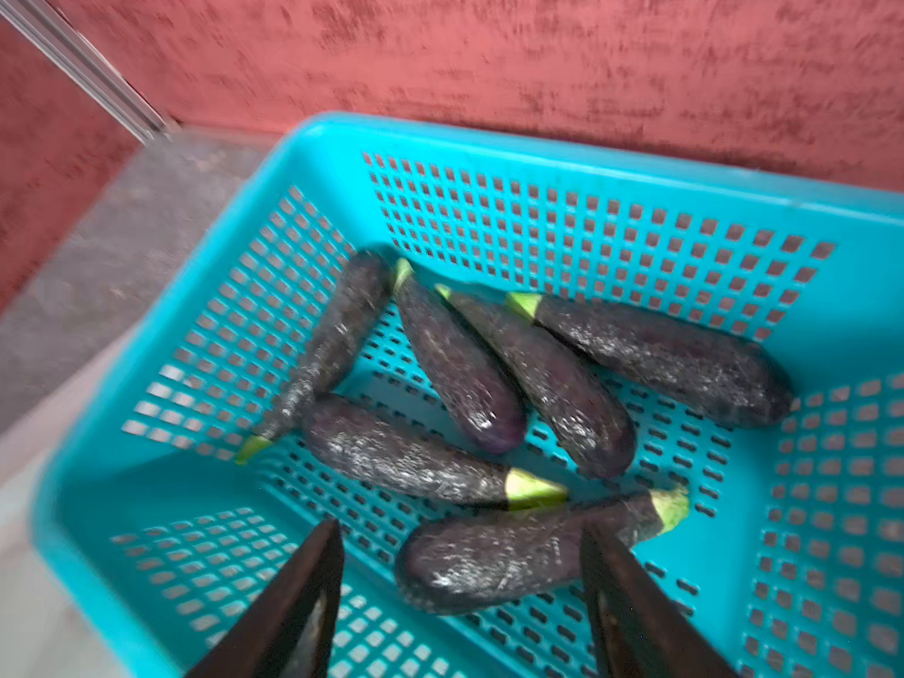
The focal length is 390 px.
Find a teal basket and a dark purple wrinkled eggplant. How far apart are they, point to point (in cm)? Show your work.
Teal basket: at (837, 564), depth ~ 14.4 cm
Dark purple wrinkled eggplant: at (699, 365), depth ~ 19.3 cm
Difference in the image plane ~ 6.8 cm
Depth difference = 19.3 - 14.4 = 4.9 cm
Total distance = sqrt(difference in the image plane**2 + depth difference**2) = sqrt(6.8**2 + 4.9**2) = 8.4 cm
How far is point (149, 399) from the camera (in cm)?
21.8
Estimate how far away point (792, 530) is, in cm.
16.9
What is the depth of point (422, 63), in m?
0.310
